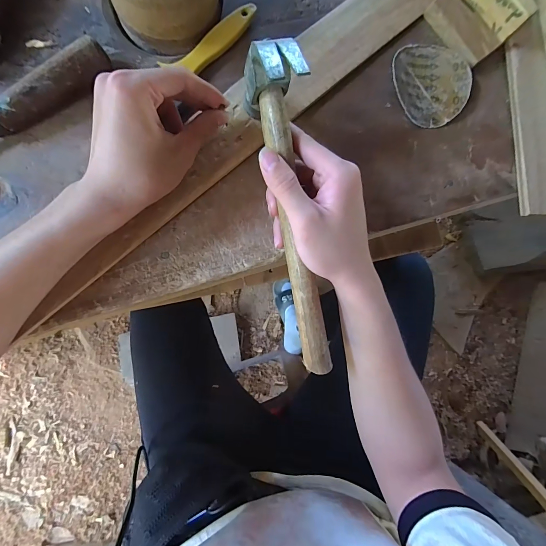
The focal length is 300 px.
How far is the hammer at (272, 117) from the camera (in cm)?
25.3
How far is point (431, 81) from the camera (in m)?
0.317
